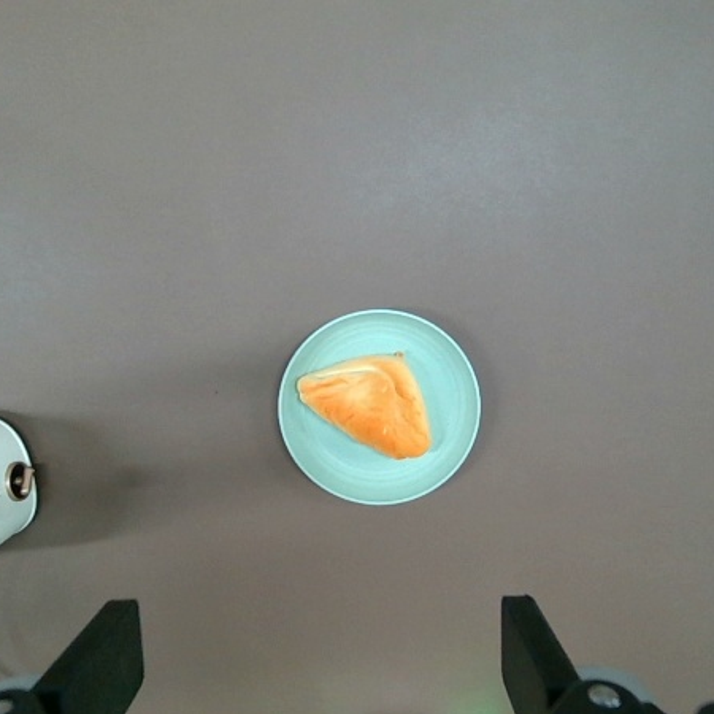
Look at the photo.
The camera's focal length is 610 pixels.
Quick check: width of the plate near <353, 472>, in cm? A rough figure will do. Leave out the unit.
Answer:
20
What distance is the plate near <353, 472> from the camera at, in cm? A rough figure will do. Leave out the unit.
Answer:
63
